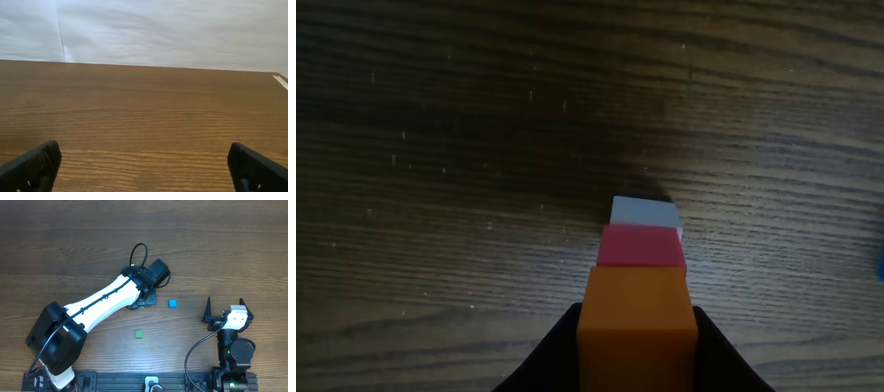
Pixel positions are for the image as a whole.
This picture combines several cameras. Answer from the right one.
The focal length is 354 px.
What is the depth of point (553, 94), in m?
0.136
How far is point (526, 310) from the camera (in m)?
0.165
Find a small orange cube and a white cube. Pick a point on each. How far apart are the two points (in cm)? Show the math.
Small orange cube: pixel (632, 319), depth ≈ 8.0 cm
White cube: pixel (645, 212), depth ≈ 13.8 cm
Difference across the image ≈ 2.2 cm
Depth difference = 13.8 - 8.0 = 5.8 cm
Total distance = √(difference across the image² + depth difference²) = √(2.2² + 5.8²) = 6.2 cm
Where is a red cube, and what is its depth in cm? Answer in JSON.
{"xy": [640, 245], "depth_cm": 11.3}
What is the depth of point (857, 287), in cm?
16.2
